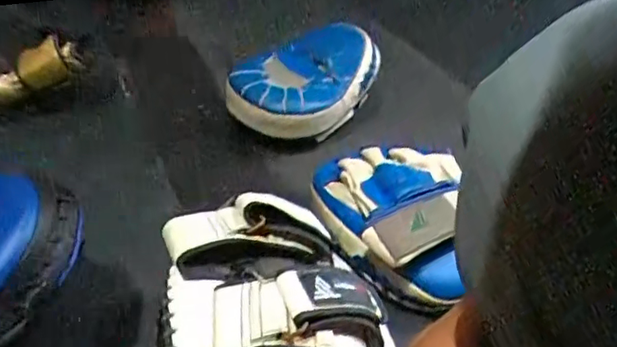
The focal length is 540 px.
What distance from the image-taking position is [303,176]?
3.092 ft

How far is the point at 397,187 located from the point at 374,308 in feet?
0.68

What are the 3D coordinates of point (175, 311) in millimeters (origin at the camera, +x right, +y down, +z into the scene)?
(-113, 117, 456)

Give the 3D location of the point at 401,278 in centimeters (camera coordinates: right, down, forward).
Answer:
(9.8, 11.1, 56.7)

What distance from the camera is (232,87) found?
862mm

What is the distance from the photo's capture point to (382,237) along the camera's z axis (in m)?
0.55

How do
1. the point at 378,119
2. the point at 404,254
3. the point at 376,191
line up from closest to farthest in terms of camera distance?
the point at 404,254 < the point at 376,191 < the point at 378,119

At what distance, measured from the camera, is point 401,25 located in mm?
945

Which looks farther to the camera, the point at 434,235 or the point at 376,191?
the point at 376,191

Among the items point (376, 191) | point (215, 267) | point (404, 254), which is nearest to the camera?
point (215, 267)

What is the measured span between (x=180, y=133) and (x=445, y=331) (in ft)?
1.62

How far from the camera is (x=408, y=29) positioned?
3.184ft

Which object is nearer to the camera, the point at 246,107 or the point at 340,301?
the point at 340,301

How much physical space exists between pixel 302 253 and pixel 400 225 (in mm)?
111

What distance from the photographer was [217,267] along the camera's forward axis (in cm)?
48.6

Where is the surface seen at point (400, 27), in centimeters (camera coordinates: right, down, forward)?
(16.1, -25.6, 94.3)

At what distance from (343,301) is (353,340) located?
0.03 metres

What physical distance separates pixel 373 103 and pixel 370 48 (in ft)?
0.34

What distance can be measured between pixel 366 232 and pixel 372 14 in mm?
435

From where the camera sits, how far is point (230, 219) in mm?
497

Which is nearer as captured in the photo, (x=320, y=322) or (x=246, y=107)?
(x=320, y=322)

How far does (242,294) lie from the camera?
436 mm

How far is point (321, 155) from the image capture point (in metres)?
0.92
